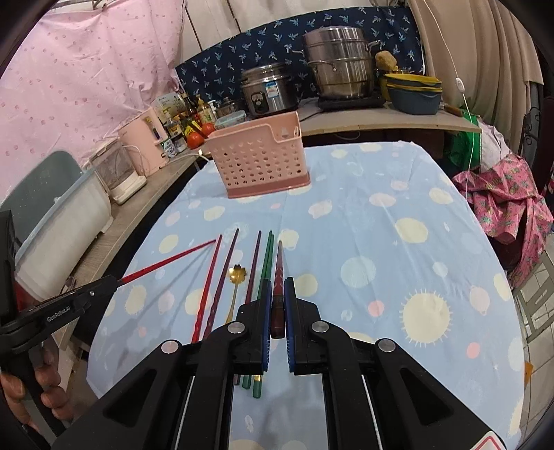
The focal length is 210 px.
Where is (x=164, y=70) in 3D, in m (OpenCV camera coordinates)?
(-0.676, -0.963, 0.865)

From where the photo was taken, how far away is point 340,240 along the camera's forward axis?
0.301 m

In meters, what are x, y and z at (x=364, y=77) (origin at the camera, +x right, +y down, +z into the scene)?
(0.337, -0.610, 0.629)

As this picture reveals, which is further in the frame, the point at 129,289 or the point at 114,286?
the point at 129,289

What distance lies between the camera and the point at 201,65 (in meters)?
0.952

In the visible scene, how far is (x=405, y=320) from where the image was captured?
192mm

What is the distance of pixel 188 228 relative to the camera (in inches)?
16.73

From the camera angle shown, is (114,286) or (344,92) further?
(344,92)

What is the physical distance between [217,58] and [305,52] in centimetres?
60.3

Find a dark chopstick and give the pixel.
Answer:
(279, 267)

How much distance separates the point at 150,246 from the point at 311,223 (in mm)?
355

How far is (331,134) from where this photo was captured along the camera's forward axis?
628 mm

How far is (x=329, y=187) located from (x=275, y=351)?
307 millimetres

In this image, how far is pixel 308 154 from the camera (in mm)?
539

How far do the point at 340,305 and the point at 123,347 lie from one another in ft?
1.127

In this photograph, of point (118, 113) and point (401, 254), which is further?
point (118, 113)

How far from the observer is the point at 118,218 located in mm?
505

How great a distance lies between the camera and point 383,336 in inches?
7.44
